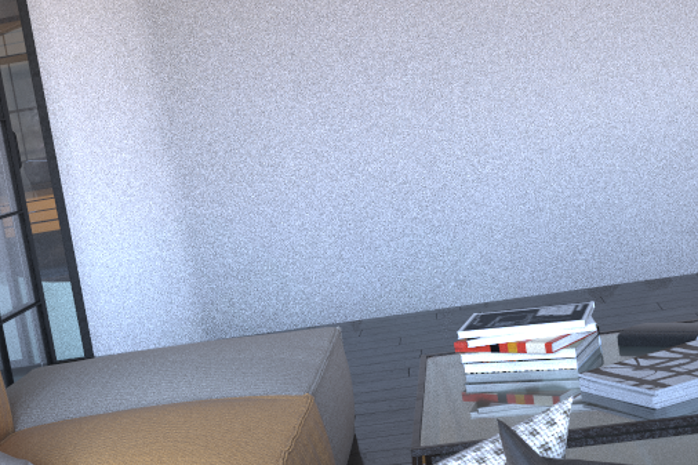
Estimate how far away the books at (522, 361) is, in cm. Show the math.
Endpoints: (463, 369), (598, 347)
Physical span: about 29.8 cm
Span in pixels = sqrt((598 - 463)^2 + (369 - 347)^2) = 137 px
Focal length: about 1220 px
Distance = focal length * physical span / span in pixels = 1220 * 29.8 / 137 = 265.4 cm
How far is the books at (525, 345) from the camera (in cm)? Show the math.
Endpoints: (454, 344), (595, 332)
Physical span: about 30.6 cm
Span in pixels = sqrt((595 - 454)^2 + (344 - 332)^2) = 142 px
Distance = focal length * physical span / span in pixels = 1220 * 30.6 / 142 = 262.9 cm
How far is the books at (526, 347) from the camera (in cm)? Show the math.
Endpoints: (455, 351), (597, 335)
Physical span: about 31.0 cm
Span in pixels = sqrt((597 - 455)^2 + (351 - 335)^2) = 143 px
Distance = focal length * physical span / span in pixels = 1220 * 31.0 / 143 = 264.5 cm
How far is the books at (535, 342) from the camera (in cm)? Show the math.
Endpoints: (458, 352), (597, 326)
Physical span: about 30.6 cm
Span in pixels = sqrt((597 - 458)^2 + (352 - 326)^2) = 141 px
Distance = focal length * physical span / span in pixels = 1220 * 30.6 / 141 = 264.8 cm
